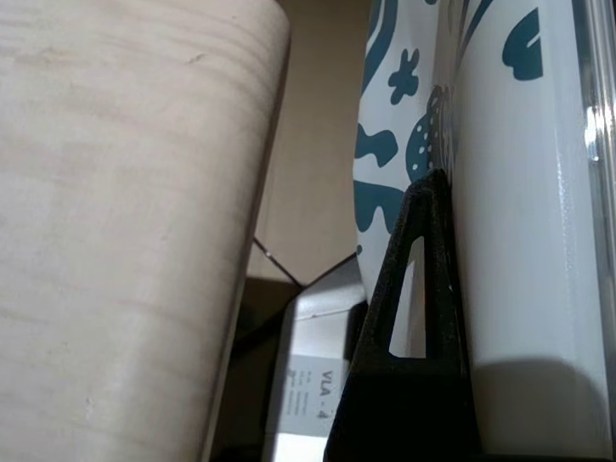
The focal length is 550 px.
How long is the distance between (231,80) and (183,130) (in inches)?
1.74

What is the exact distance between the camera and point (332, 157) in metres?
1.19

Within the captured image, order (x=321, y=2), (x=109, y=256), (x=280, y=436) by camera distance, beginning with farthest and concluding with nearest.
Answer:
1. (x=321, y=2)
2. (x=280, y=436)
3. (x=109, y=256)

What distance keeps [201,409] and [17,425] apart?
0.07 meters

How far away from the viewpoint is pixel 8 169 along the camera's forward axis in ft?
0.95

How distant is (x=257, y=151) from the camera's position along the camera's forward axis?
330 mm

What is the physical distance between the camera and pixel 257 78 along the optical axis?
13.28 inches

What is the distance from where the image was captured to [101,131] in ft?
0.99

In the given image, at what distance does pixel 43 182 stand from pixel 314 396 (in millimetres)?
530

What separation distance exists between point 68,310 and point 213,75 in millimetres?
146

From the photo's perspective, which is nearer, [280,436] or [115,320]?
[115,320]

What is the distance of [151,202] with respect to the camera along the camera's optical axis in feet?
0.94

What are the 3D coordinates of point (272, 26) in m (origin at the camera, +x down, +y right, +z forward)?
(-0.130, -0.022, 0.356)

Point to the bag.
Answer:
(527, 194)

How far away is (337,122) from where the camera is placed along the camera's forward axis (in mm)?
1223

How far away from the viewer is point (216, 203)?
296 millimetres

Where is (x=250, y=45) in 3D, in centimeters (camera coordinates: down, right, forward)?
(-11.2, -3.4, 34.0)

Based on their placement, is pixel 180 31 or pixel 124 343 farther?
pixel 180 31
